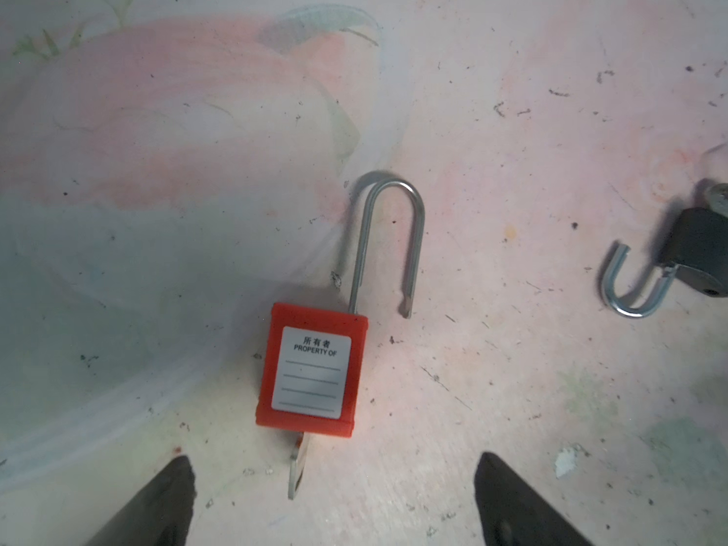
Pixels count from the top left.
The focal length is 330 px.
Operator: fingers to the red padlock near (311, 370) how far
(Unit: m)
Robot: Around 0.041 metres to the red padlock near (311, 370).
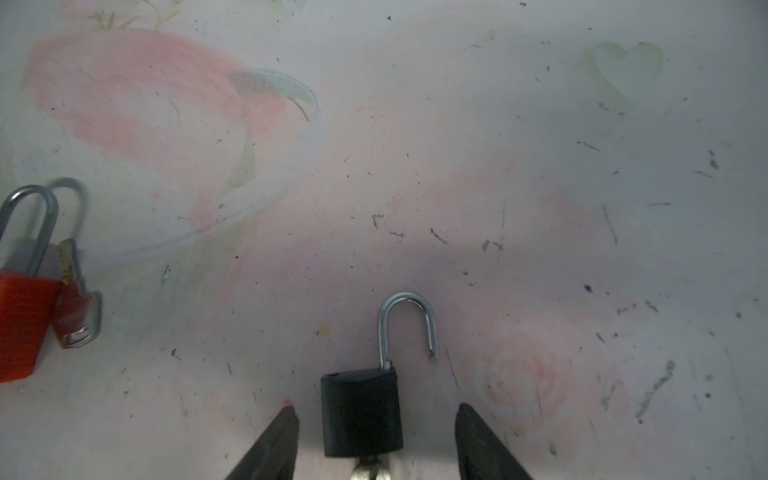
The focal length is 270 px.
Operator: fingers to the black rectangular padlock near (360, 416) how far
(Unit: m)
Robot: Around 0.015 metres to the black rectangular padlock near (360, 416).
